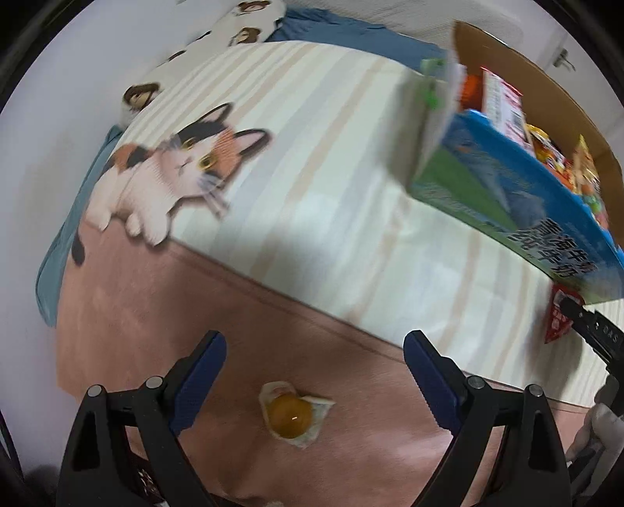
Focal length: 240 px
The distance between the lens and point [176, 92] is 23 cm.
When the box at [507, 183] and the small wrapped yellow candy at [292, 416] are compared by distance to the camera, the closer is the box.
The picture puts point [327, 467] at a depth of 16 cm.
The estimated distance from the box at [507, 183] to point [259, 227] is 19 cm.
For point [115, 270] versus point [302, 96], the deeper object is point [302, 96].
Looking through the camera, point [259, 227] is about 18 cm away.
